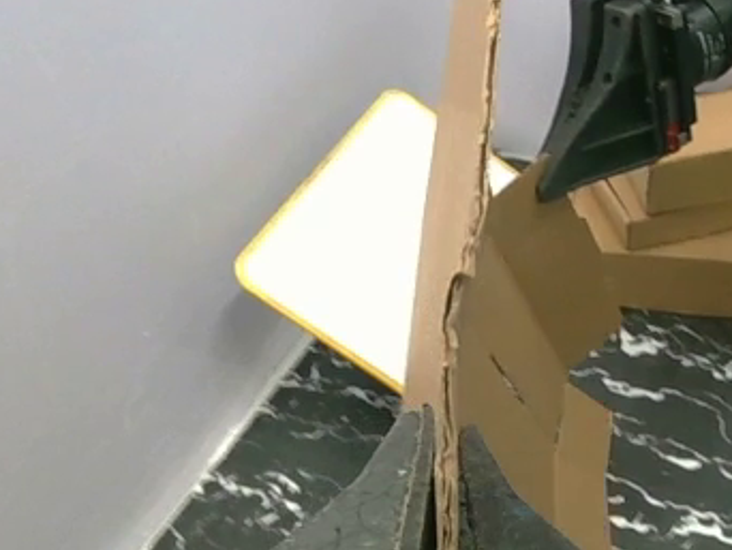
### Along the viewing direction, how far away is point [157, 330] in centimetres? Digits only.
68.8

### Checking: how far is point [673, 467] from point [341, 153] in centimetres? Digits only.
40.4

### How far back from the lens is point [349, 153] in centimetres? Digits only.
79.4

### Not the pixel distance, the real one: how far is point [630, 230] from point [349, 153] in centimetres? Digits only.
26.6

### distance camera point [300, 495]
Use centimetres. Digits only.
68.2

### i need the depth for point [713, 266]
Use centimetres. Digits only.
70.7

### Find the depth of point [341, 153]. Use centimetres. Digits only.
79.0

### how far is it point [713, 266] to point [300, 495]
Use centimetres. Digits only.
40.3

